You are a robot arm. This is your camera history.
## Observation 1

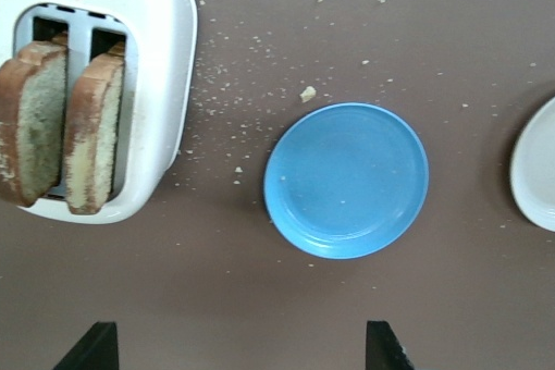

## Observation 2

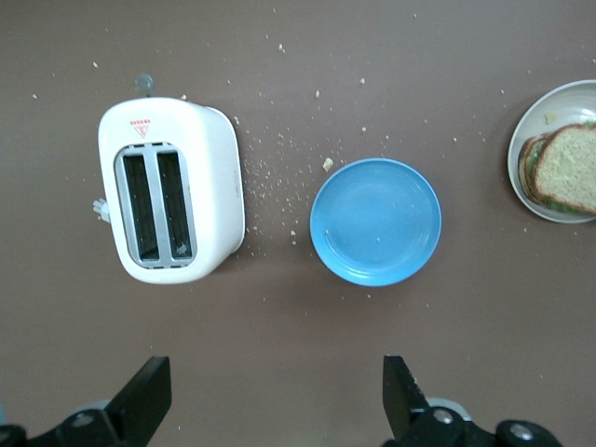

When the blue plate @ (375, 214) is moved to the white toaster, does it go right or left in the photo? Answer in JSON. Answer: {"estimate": "left"}
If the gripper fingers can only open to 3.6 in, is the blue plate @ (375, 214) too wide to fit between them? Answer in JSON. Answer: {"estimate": true}
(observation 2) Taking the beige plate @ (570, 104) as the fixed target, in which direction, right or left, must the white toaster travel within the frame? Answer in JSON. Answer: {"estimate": "right"}
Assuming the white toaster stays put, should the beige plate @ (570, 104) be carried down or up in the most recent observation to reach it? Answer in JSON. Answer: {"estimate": "down"}
